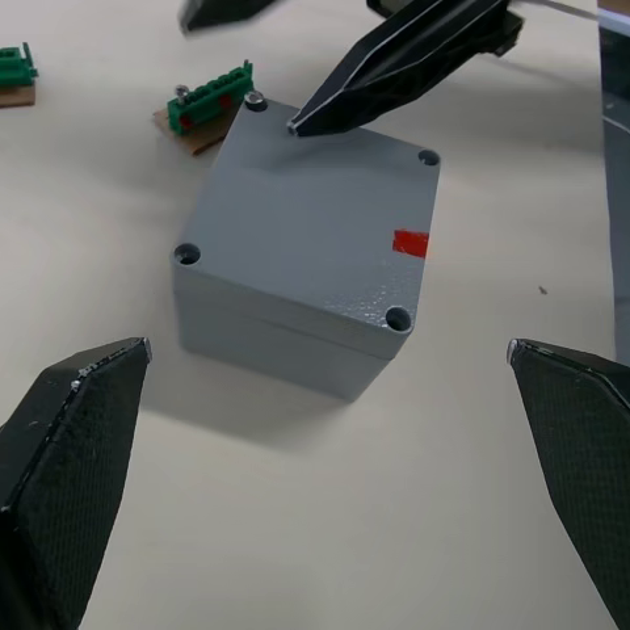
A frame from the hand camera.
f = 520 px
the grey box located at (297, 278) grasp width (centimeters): 6.9
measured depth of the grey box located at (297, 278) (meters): 0.147
